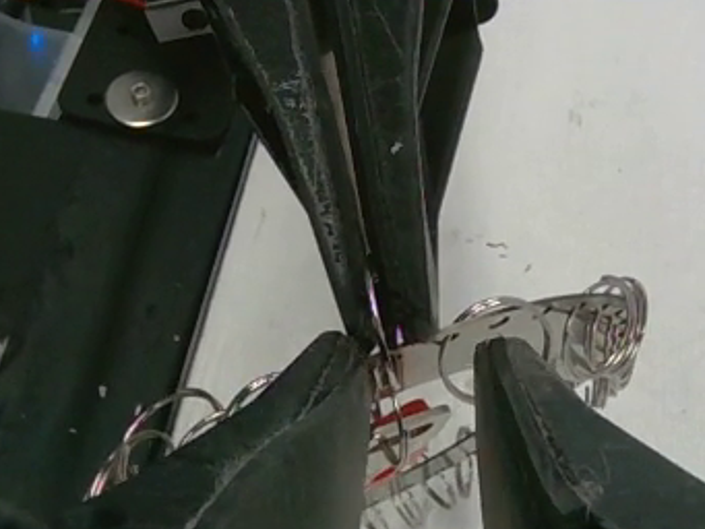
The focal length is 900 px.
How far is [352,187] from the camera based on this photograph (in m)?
0.15

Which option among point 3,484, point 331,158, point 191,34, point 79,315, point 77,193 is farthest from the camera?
point 191,34

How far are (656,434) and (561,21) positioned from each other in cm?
21.5

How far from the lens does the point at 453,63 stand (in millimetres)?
187

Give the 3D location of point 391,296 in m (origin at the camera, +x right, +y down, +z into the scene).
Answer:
(0.007, 0.005, 0.150)

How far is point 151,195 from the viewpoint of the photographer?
1.221ft

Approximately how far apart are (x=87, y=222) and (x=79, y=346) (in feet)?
0.17

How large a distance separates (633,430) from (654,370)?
28mm

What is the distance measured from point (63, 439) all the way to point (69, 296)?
55mm

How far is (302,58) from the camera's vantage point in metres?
0.14

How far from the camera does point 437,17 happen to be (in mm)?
167

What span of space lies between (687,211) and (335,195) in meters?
0.29

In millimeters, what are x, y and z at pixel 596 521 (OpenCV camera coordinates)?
(20, 21, 72)

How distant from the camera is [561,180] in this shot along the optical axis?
0.40m

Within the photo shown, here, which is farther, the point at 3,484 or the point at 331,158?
the point at 3,484

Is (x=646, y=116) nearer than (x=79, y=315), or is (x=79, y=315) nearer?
(x=79, y=315)

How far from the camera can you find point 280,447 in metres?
0.10

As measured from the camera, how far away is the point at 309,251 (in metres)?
0.37

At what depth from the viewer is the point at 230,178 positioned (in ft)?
1.25

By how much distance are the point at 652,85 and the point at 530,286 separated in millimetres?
135

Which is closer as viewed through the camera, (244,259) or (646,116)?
(244,259)

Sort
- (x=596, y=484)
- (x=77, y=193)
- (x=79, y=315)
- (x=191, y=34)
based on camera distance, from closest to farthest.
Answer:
(x=596, y=484), (x=79, y=315), (x=77, y=193), (x=191, y=34)

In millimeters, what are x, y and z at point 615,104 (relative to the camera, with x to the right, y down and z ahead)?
(126, -77, 420)
